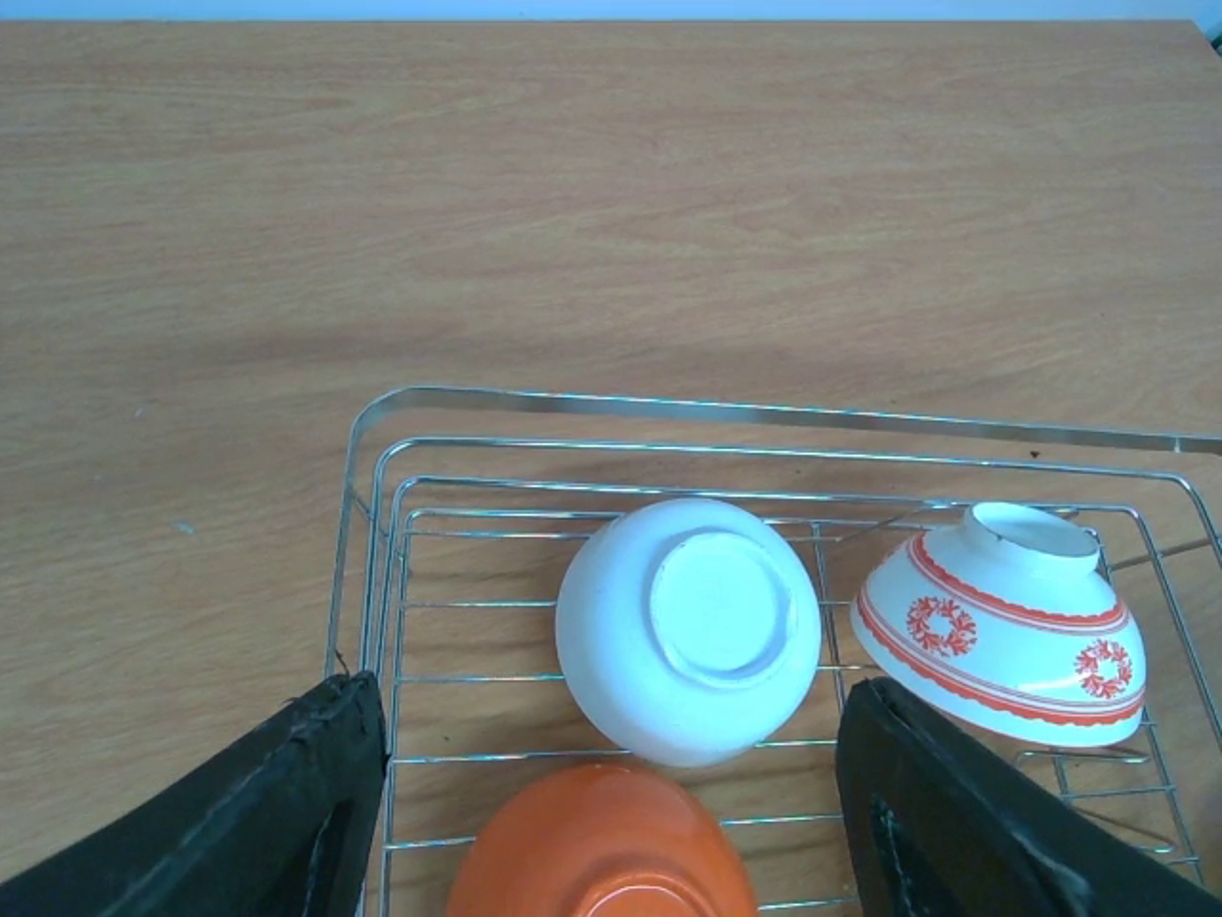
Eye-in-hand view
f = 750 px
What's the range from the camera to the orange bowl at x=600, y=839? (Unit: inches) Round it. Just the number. 10
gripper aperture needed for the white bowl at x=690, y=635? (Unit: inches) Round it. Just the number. 4
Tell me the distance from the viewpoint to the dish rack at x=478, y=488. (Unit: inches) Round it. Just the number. 14
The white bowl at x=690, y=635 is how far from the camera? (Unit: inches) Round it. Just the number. 11
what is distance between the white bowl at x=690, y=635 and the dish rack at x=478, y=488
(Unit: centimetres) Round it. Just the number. 14
